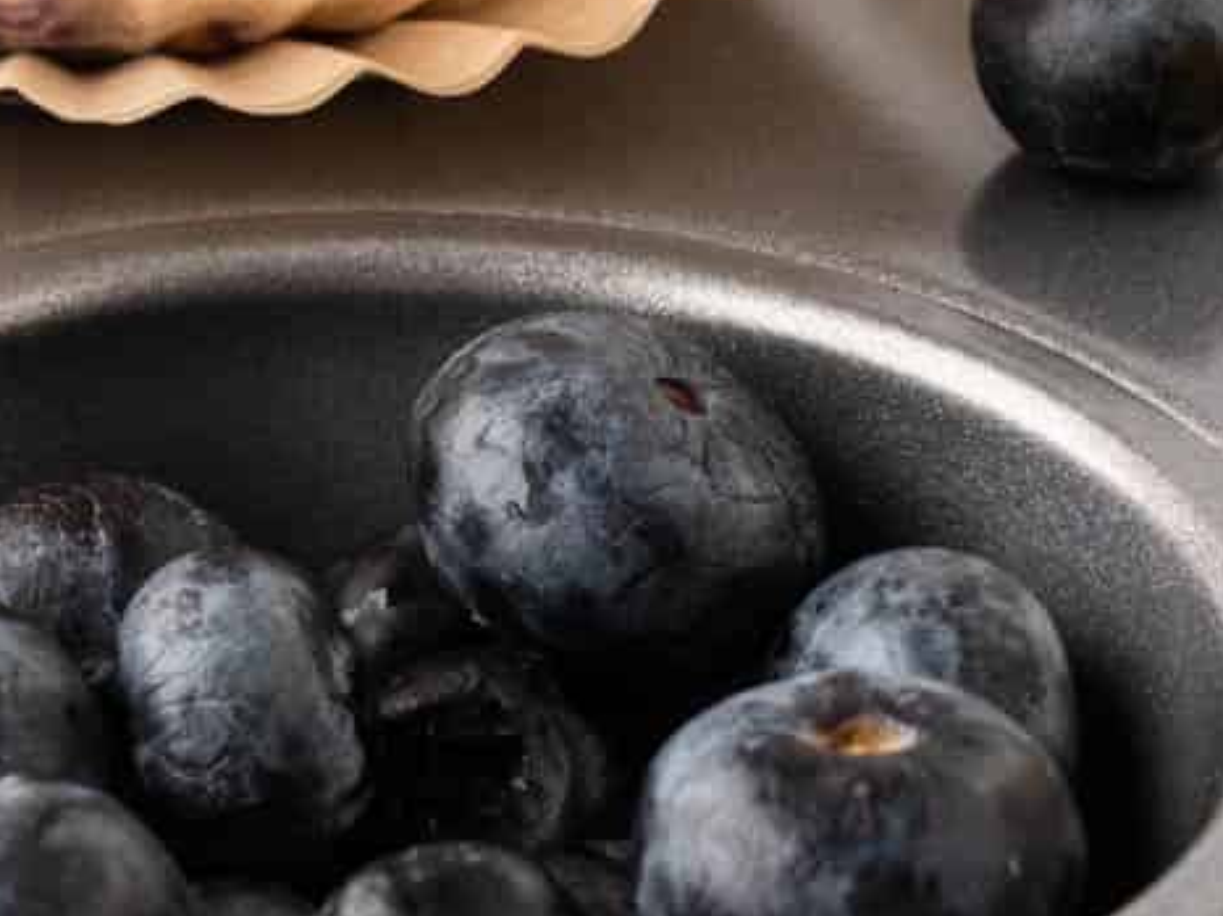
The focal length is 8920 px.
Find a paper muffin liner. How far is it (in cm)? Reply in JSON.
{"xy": [82, 1], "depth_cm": 41.0}
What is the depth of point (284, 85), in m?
0.41
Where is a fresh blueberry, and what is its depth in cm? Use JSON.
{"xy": [851, 851], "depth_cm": 35.6}
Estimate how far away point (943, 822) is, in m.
0.36
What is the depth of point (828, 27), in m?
0.42
